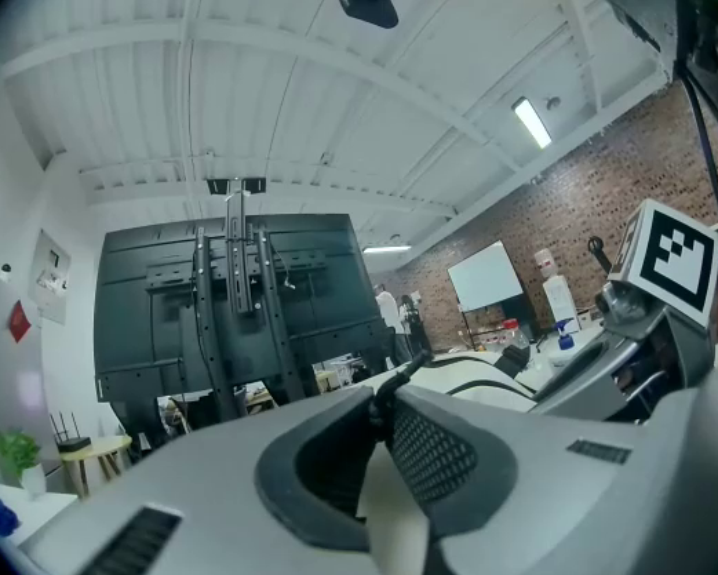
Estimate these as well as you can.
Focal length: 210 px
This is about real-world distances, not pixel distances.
Input: Work out how far the spot at pixel (x=244, y=279) is from the spot at pixel (x=456, y=168).
Output: 340 cm
Input: Distance to the spot at pixel (x=247, y=145) exceeds distance to the spot at pixel (x=195, y=259) by how much?
Output: 104 cm
Input: I'd like the distance from the camera to the spot at pixel (x=244, y=279).
Output: 69 cm
Input: Seen from the camera, which is farther off, the spot at pixel (x=456, y=168) or the spot at pixel (x=233, y=138)?
Output: the spot at pixel (x=456, y=168)
